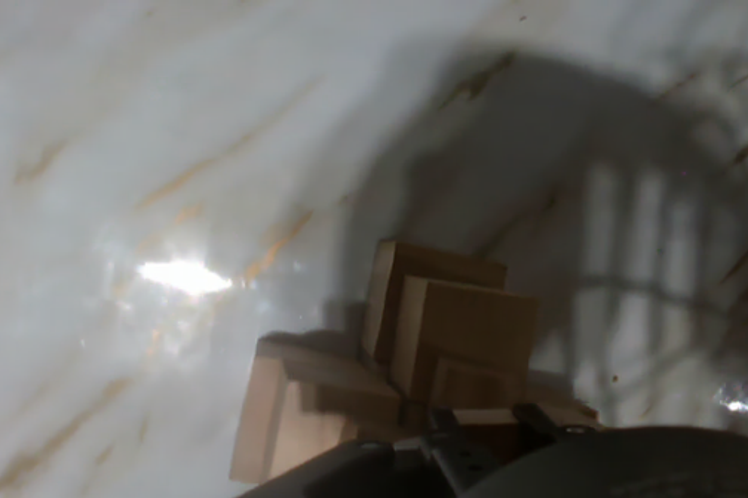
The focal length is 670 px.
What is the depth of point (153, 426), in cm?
36.7
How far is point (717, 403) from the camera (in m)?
0.416
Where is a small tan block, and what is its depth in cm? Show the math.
Pixel: (466, 323)
Endpoints: (397, 335), (529, 356)
Apparent span = sqrt((529 - 397)^2 + (356 - 335)^2) = 134 px
Physical span: about 5.8 cm
Distance = focal length * physical span / apparent span = 670 * 5.8 / 134 = 29.0 cm
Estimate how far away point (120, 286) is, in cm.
36.2
